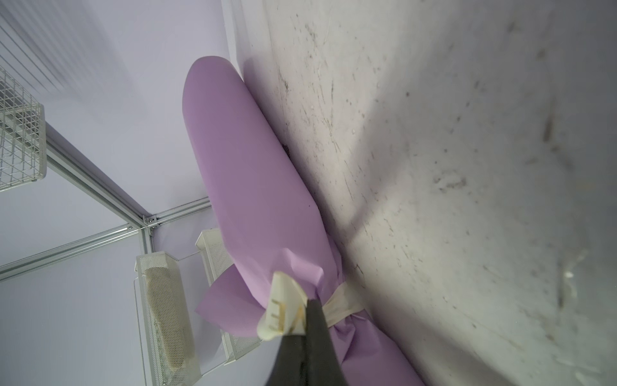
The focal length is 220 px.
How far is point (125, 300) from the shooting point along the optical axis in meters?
0.675

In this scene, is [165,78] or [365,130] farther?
[165,78]

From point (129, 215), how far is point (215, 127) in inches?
26.20

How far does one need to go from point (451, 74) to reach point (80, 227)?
963mm

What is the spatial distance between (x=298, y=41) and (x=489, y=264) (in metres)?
0.180

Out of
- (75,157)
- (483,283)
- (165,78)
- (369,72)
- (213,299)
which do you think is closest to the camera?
(483,283)

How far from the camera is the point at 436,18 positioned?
78 mm

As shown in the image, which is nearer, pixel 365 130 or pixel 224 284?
pixel 365 130

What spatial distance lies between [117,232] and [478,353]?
965mm

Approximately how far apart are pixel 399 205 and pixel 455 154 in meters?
0.045

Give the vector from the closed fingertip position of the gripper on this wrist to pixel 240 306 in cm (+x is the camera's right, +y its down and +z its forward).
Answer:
(-5.3, 4.4, 8.8)

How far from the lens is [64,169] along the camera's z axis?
468 millimetres

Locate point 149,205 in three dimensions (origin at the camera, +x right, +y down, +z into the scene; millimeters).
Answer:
(-521, 59, 729)

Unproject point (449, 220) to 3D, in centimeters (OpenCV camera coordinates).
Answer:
(6.6, 1.4, 9.9)

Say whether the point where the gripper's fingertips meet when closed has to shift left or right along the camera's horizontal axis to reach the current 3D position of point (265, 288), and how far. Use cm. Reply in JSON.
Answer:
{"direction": "left", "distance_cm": 3.0}

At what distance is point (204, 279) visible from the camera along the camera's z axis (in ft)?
2.318

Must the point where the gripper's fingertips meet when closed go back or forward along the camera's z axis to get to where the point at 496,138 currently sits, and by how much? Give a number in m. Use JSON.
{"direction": "back", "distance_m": 0.022}

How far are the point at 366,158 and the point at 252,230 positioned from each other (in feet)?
0.338

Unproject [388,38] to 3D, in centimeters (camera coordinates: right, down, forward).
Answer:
(3.8, -6.3, 9.8)

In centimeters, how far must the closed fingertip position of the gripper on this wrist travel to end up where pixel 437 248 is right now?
7.3

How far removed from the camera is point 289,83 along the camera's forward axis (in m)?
0.211

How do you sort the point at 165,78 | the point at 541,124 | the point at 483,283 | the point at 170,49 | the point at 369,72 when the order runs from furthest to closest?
the point at 165,78
the point at 170,49
the point at 369,72
the point at 483,283
the point at 541,124

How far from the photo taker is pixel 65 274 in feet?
2.248

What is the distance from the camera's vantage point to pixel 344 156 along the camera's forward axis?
0.164 m

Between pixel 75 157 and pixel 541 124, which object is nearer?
pixel 541 124

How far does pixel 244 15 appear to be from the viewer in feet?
0.893

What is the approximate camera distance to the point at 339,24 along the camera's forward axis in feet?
0.406
